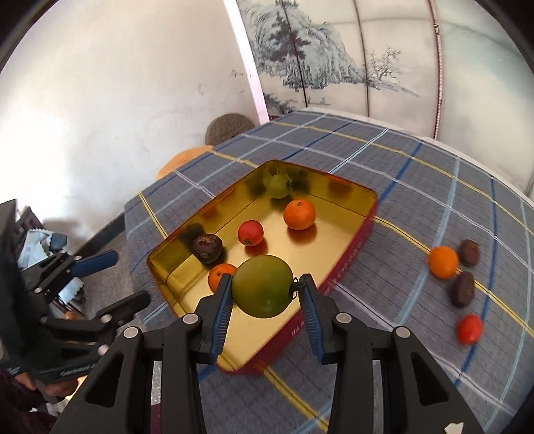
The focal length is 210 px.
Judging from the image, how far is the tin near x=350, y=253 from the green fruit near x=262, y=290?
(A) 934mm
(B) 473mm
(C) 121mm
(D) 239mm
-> (C)
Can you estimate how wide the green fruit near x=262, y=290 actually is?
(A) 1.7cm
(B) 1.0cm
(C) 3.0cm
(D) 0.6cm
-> (C)
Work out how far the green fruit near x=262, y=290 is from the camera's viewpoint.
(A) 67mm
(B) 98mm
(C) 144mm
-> (B)
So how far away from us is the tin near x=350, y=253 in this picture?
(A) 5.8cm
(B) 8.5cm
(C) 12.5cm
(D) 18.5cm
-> (D)
